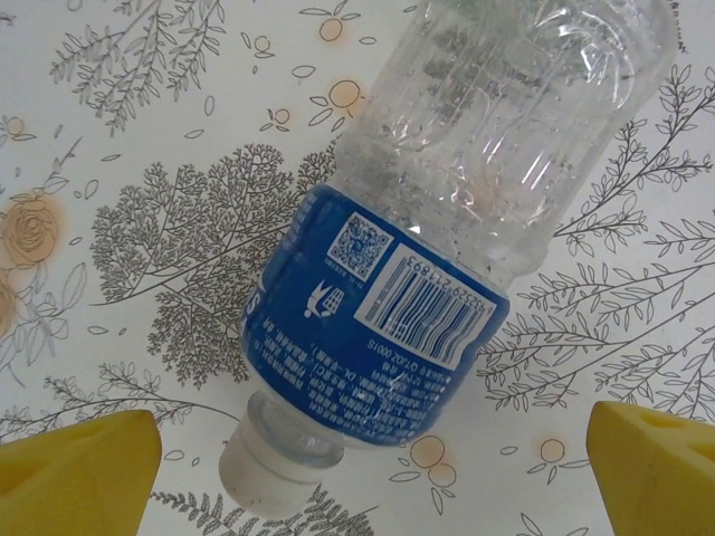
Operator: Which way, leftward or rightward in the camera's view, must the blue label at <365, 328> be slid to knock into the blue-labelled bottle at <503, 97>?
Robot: rightward
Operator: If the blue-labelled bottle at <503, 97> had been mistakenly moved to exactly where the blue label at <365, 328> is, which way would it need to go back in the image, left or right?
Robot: right
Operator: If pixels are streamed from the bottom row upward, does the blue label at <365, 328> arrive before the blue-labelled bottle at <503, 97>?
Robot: yes
